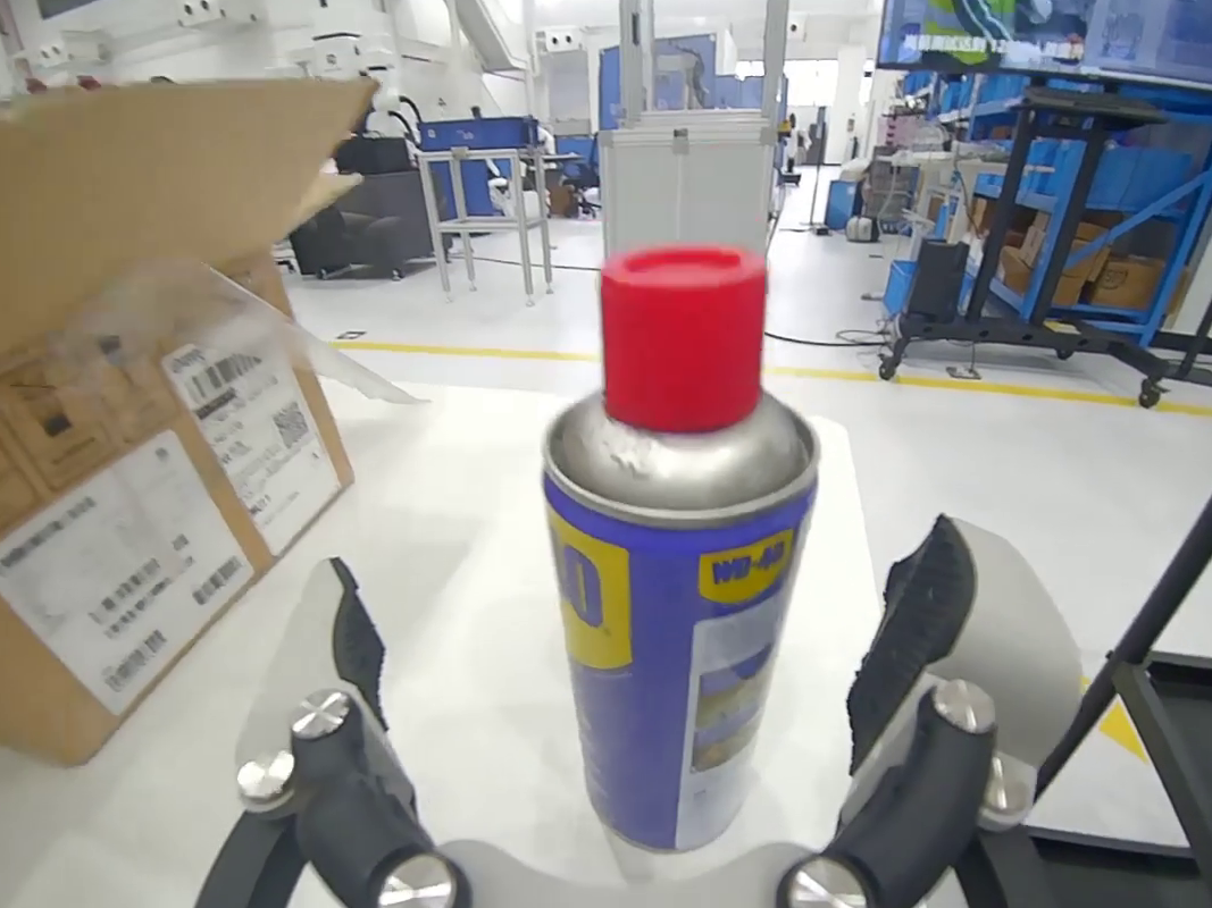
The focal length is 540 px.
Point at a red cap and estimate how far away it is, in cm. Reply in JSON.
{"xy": [683, 346], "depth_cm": 9.4}
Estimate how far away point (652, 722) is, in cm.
14.3
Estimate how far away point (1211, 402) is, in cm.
244.0
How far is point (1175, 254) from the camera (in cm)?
285.0
